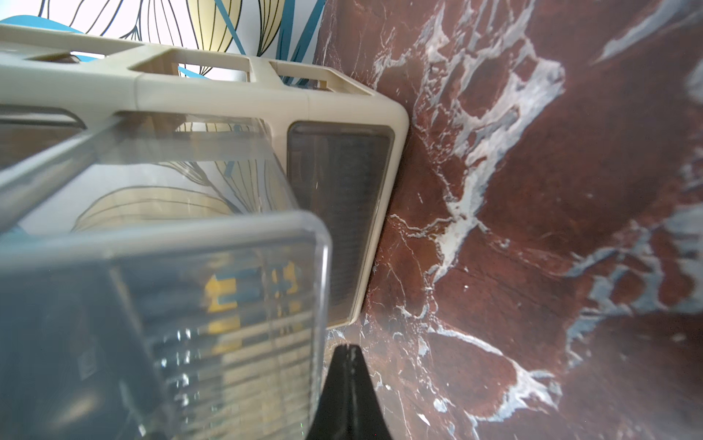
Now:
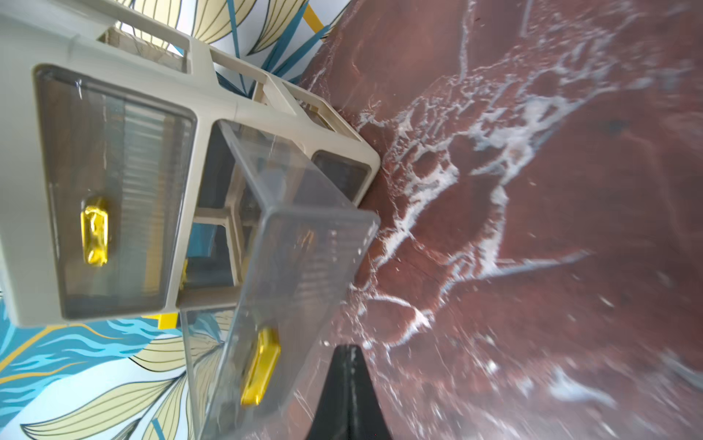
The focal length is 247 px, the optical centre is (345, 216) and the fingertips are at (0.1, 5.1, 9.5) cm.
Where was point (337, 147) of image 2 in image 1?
[327, 110]
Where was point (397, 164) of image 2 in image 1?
[435, 109]
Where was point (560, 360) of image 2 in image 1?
out of view
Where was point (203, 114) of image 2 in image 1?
[89, 111]
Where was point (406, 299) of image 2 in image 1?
[491, 339]
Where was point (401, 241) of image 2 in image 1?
[463, 236]
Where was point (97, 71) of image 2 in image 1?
out of view
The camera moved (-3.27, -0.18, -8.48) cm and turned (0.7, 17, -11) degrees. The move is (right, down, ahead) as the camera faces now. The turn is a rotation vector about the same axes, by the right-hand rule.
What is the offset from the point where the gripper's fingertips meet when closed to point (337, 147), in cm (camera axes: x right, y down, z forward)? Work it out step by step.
Match in image 1: (327, 110)
Lens distortion: small
With the camera's turn undone = (327, 110) rotated by (-0.7, -17, 11) degrees = (272, 99)
Shift in x = 272 - 337 = -65 px
Pixels from centre = 272 - 345 = -73 px
Depth = (focal length × move right - pixels from centre × move ahead) / shift = (247 × (-3.27) - (-73) × (-8.48)) / (-65) = (-807.69 - 619.04) / (-65) = -1426.73 / (-65) = 21.9 cm
Right of the camera ≈ -0.6 cm
Down from the camera ≈ -5.7 cm
From the fingertips = (right, down, depth) - fingertips = (-0.6, -5.7, 21.9) - (0.1, 5.1, 9.5) = (-0.7, -10.8, 12.4) cm
If I closed now, would that point be between the fingertips? no
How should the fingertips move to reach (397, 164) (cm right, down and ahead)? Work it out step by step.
Match in image 1: (435, 109)
Lens distortion: small
With the camera's turn undone = (435, 109) rotated by (-0.7, -17, 11) degrees = (375, 131)
Shift in y = 131 - 164 = -33 px
Pixels from centre = 131 - 216 = -85 px
Depth = (focal length × move down - pixels from centre × move ahead) / shift = (247 × (-0.18) - (-85) × (-8.48)) / (-33) = (-44.46 - 720.8) / (-33) = -765.26 / (-33) = 23.2 cm
Right of the camera ≈ 5.0 cm
Down from the camera ≈ -4.6 cm
From the fingertips = (right, down, depth) - fingertips = (5.0, -4.6, 23.2) - (0.1, 5.1, 9.5) = (4.9, -9.7, 13.7) cm
If I closed now, would that point be between the fingertips? no
